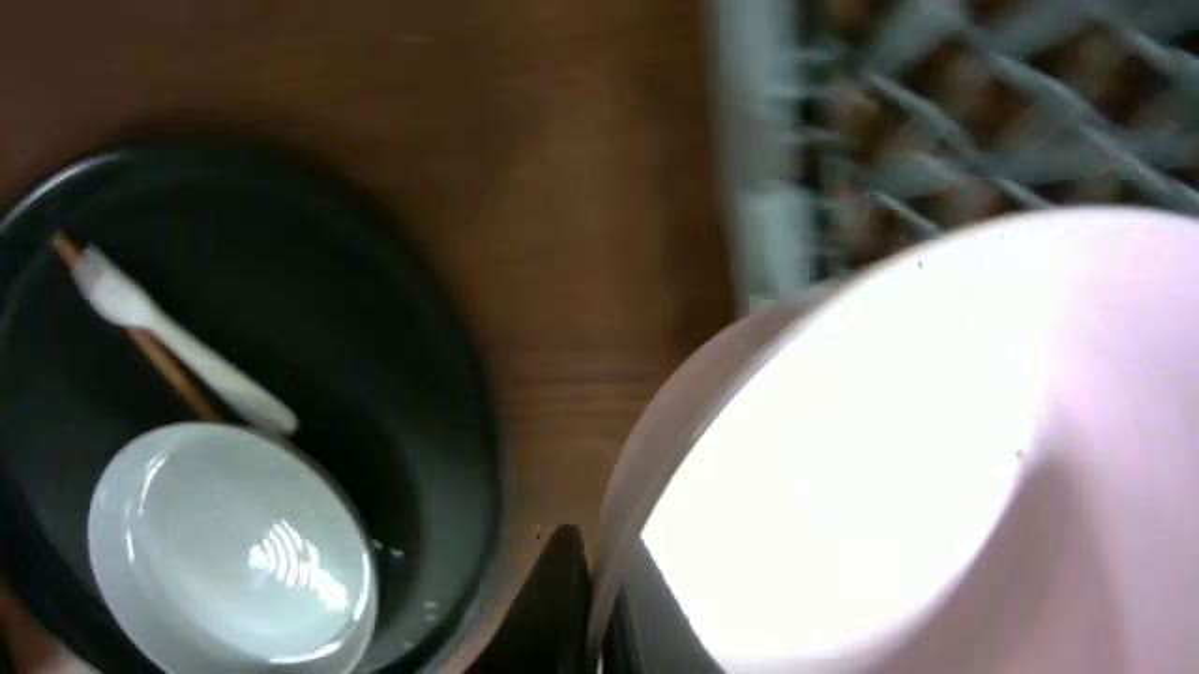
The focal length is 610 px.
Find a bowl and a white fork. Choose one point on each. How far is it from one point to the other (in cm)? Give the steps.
Bowl: pixel (227, 540), depth ≈ 37.6 cm
White fork: pixel (122, 302), depth ≈ 35.2 cm
Gap across the image ≈ 15.5 cm
Depth gap = 37.6 - 35.2 = 2.4 cm
Straight-line distance = √(gap across the image² + depth gap²) = √(15.5² + 2.4²) = 15.7 cm
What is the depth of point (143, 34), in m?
0.339
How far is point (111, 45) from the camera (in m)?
0.342
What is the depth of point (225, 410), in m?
0.361
